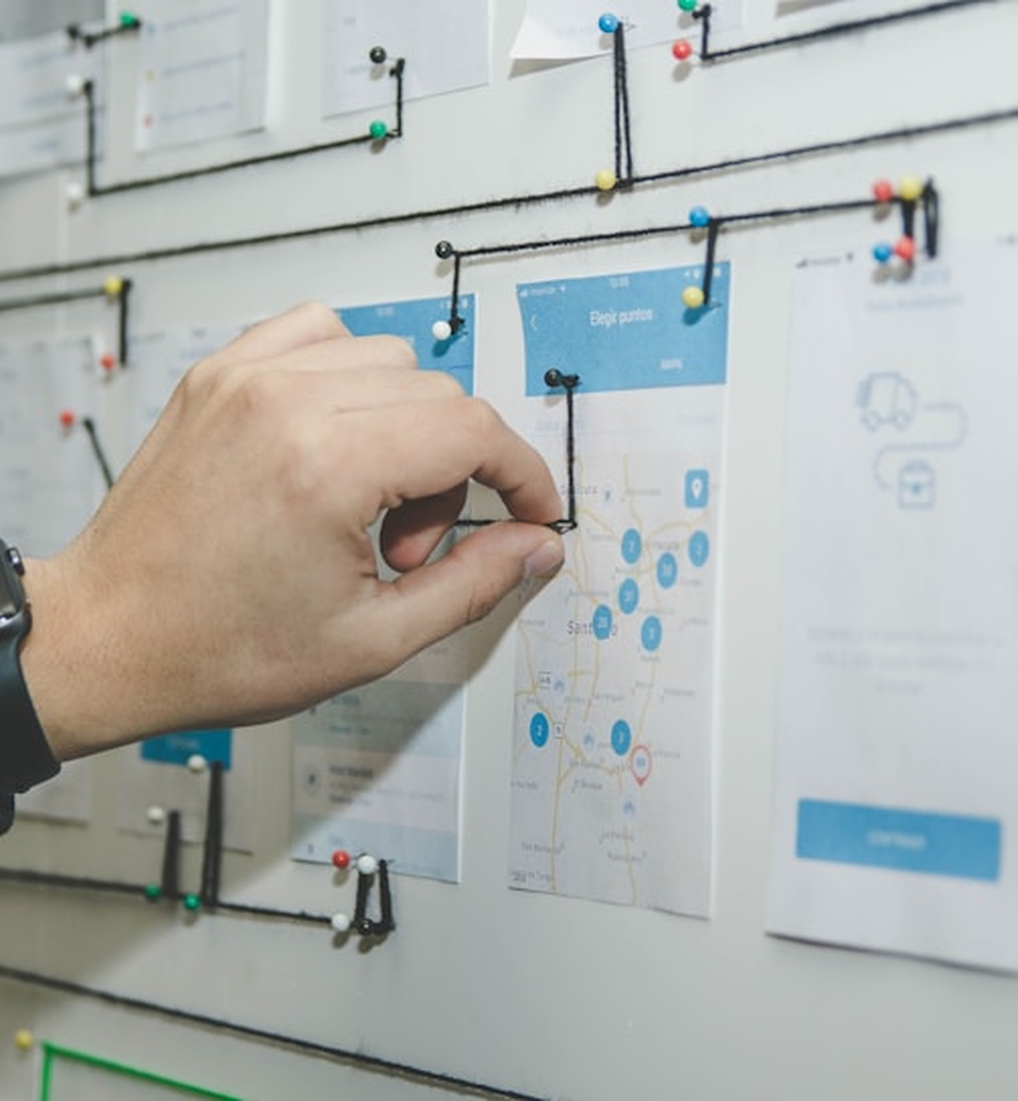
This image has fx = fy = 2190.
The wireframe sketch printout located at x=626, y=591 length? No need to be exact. 19 cm
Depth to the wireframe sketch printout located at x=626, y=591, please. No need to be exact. 67 cm
